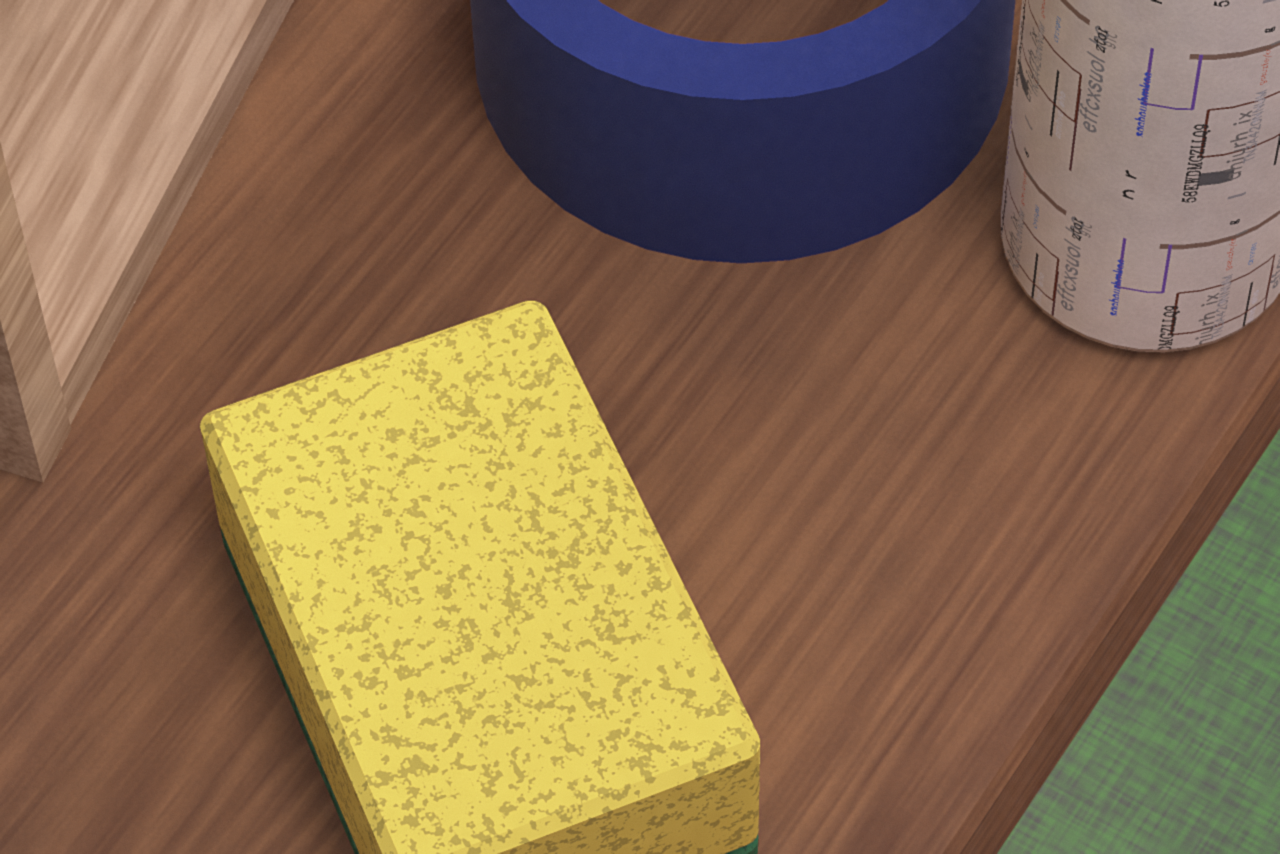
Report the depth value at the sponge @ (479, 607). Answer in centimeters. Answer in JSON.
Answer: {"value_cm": 64}
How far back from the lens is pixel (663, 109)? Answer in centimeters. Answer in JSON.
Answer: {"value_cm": 69}
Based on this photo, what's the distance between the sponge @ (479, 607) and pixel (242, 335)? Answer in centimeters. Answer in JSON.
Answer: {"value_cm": 10}
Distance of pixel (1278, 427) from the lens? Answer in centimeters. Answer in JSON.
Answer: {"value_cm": 73}
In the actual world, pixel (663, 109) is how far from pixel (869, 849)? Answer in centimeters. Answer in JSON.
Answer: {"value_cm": 13}
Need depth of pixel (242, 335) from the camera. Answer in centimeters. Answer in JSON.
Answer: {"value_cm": 72}
